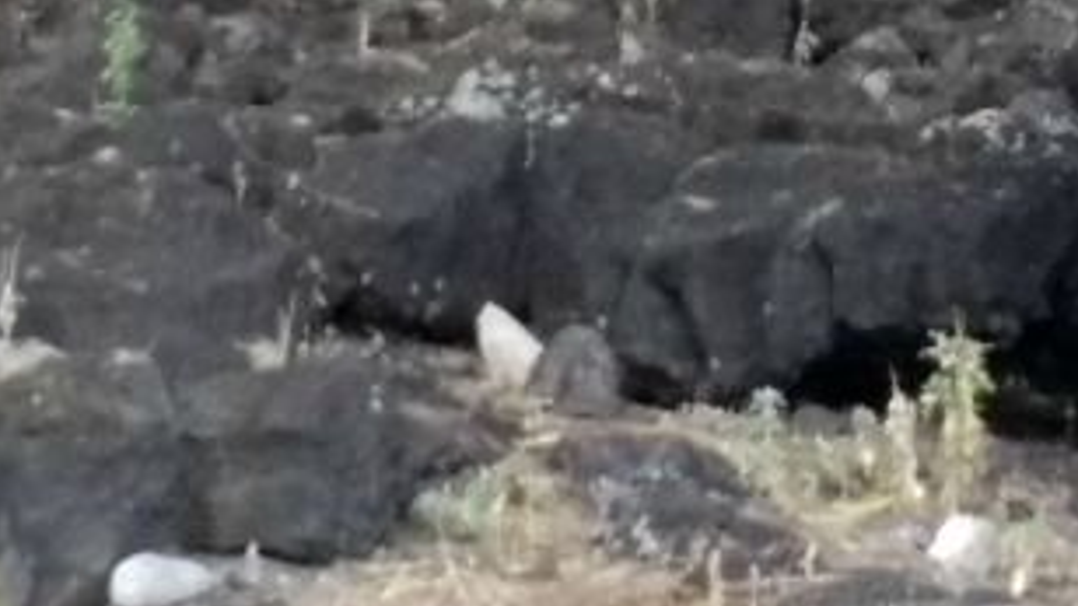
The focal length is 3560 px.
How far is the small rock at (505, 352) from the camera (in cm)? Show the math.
Edges: (500, 306), (500, 389)
Actual span ≈ 17.5 cm
Span in the image = 389 − 306 = 83 px
Depth = focal length × actual span ÷ span in the image = 3560 × 17.5 ÷ 83 = 750.6 cm
